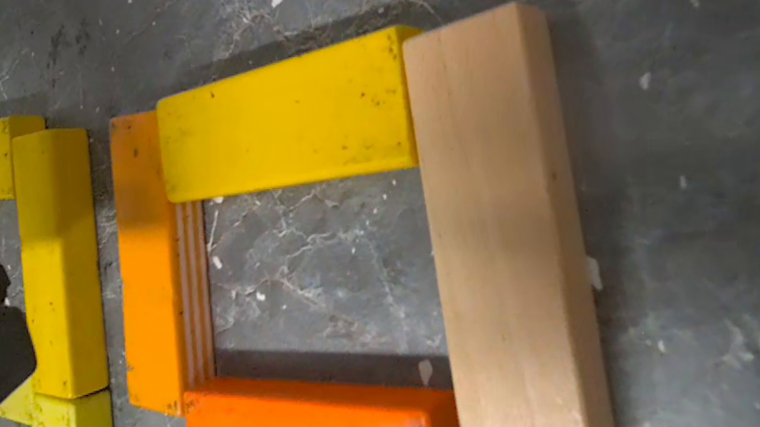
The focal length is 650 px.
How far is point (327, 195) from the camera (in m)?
0.177
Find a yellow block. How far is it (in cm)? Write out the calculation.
Location: (310, 120)
Endpoints: (284, 61), (303, 183)
Apparent span = √((303 − 284)² + (183 − 61)²) = 123 px
Physical span ≈ 2.9 cm
Distance = focal length × physical span / apparent span = 650 × 2.9 / 123 = 15.3 cm
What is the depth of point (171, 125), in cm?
19.0
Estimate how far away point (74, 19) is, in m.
0.246
